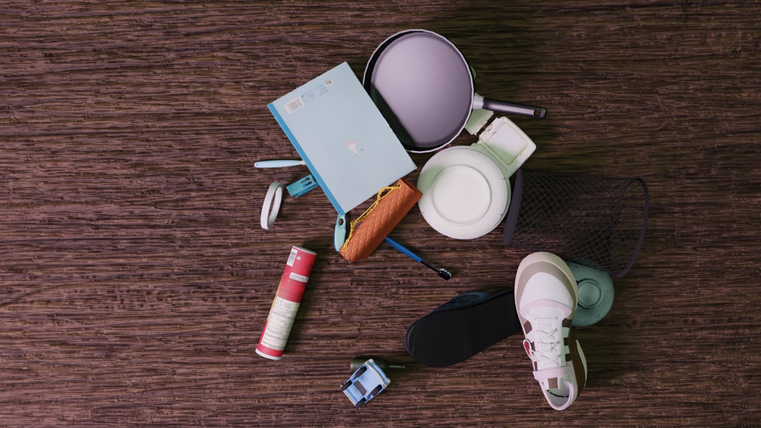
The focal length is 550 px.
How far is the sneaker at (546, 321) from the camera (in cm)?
97.4
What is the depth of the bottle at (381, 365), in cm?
106.1
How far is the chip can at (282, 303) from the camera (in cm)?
105.7
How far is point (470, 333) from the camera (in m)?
1.00
